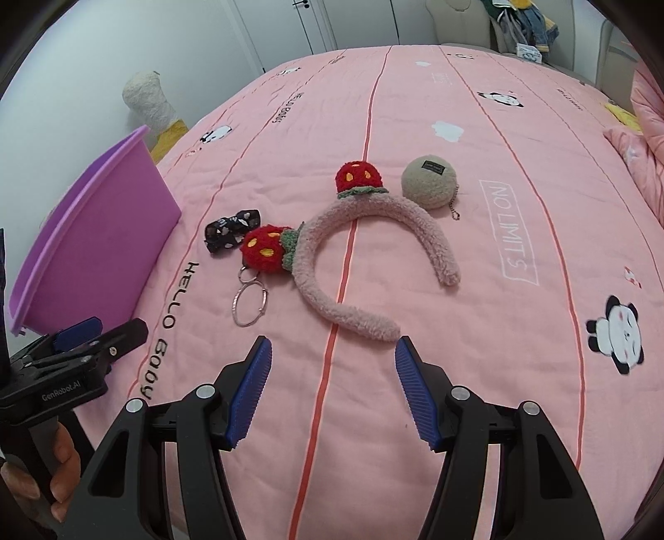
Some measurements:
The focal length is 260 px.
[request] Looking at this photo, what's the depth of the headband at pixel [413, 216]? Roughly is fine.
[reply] The camera sees the headband at pixel [413, 216] at a depth of 24 cm.
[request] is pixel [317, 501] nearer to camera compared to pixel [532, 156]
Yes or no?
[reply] yes
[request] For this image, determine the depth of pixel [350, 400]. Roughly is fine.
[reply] The estimated depth of pixel [350, 400] from the camera is 19 cm.
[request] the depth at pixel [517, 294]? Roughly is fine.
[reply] Relative to the camera, pixel [517, 294] sits at a depth of 20 cm.
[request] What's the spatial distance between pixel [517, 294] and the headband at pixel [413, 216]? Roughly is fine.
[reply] The vector from pixel [517, 294] to the headband at pixel [413, 216] has a length of 13 cm.
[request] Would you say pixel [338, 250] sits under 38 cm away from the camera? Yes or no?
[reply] yes
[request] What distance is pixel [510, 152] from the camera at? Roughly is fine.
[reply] From where the picture was taken, pixel [510, 152] is about 30 cm away.
